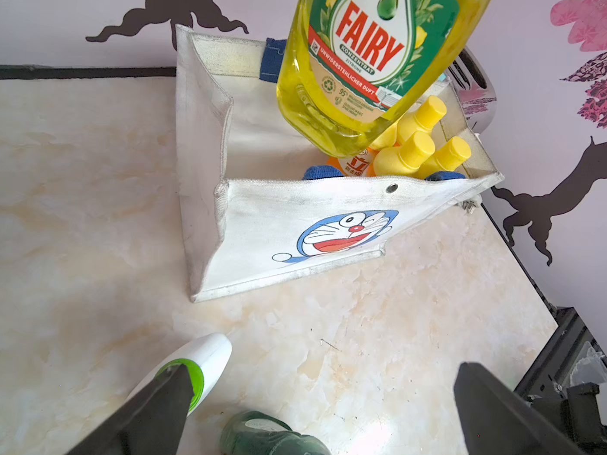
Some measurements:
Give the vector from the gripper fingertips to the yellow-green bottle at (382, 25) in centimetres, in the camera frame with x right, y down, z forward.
3.3, -14.7, 6.1
